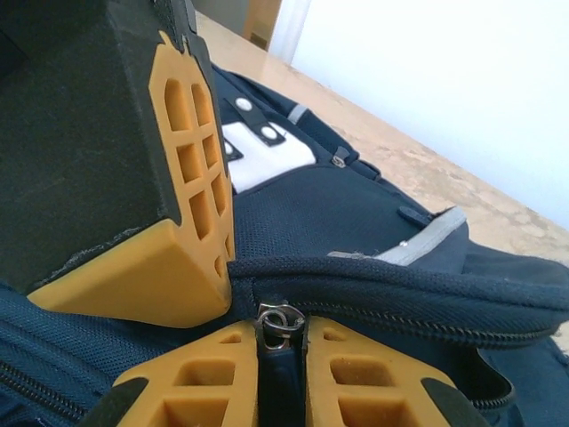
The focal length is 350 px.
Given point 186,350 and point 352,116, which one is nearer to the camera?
point 186,350

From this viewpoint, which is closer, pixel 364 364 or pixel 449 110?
pixel 364 364

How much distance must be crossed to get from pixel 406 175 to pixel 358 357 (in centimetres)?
43.8

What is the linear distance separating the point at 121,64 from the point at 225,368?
6.0cm

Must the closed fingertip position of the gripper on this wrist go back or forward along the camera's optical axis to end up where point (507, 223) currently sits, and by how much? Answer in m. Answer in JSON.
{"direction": "forward", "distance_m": 0.369}

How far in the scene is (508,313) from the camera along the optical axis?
0.086 metres

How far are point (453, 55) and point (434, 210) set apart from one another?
0.303m

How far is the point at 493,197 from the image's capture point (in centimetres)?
50.9

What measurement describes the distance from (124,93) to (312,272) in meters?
0.062

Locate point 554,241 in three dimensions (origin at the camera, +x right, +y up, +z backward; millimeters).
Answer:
(364, -39, -466)

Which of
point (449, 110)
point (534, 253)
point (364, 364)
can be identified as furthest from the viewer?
point (449, 110)

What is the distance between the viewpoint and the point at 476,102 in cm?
56.3

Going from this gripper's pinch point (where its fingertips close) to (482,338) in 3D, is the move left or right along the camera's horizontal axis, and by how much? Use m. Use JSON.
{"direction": "right", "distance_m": 0.048}

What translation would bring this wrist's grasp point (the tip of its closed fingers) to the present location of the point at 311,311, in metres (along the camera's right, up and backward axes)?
(0.006, 0.008, -0.004)

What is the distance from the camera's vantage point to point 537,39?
0.494 meters

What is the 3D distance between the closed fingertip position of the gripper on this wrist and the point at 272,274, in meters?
0.019

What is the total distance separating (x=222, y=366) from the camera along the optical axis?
72mm

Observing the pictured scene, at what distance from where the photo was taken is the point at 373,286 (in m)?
0.092

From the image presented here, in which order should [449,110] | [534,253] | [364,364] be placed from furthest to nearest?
[449,110] > [534,253] > [364,364]

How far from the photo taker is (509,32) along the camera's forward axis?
51.1cm

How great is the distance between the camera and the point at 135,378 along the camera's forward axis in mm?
63

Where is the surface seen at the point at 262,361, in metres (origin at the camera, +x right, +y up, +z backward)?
(-0.005, -0.034, -0.080)

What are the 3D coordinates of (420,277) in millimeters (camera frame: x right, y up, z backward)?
(35, -17, -91)

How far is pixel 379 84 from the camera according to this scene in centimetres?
65.2

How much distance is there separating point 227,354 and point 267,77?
1.889 ft

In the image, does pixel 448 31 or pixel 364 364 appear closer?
pixel 364 364
